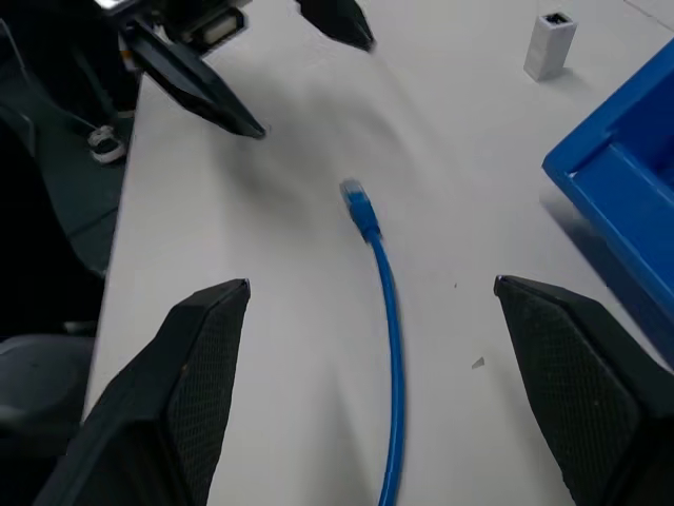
Q: What's the distance to pixel x=286, y=172 from the camera position? Tell me briefly.
A: Estimated at 25.0 cm.
Q: Depth reading at pixel x=245, y=228? Tell me briefly.
A: That's 22.8 cm.
Q: hey which is further back, pixel x=328, y=225 or pixel x=104, y=414
Tell me briefly.
A: Pixel x=328, y=225, by depth.
Q: Pixel x=611, y=178 and pixel x=629, y=17: which one is nearer to the camera? Tell me briefly.
A: Pixel x=611, y=178, I think.
Q: How far from the camera would you say pixel x=424, y=79 is? Tell me briefly.
A: Approximately 28.6 cm.
